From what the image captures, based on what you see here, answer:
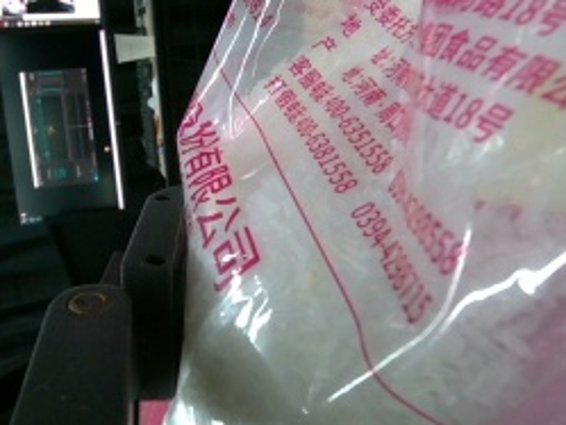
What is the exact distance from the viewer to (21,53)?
1.811 metres

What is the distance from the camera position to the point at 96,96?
1.889 metres

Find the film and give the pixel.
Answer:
(455, 330)

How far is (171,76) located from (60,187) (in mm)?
852

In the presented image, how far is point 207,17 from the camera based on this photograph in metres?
2.243

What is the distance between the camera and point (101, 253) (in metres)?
2.022

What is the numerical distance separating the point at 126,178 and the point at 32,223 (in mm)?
449

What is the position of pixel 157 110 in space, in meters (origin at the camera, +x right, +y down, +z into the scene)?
(-0.387, -0.316, 1.503)

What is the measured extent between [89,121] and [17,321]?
57.03 inches

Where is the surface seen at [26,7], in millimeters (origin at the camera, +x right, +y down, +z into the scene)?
(-965, -770, 1782)

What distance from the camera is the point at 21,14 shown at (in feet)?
5.853

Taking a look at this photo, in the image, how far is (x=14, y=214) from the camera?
8.304 feet

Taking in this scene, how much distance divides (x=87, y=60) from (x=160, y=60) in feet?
2.138

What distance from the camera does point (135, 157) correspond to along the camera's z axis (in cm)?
195.5

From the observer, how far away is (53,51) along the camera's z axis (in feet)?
6.000
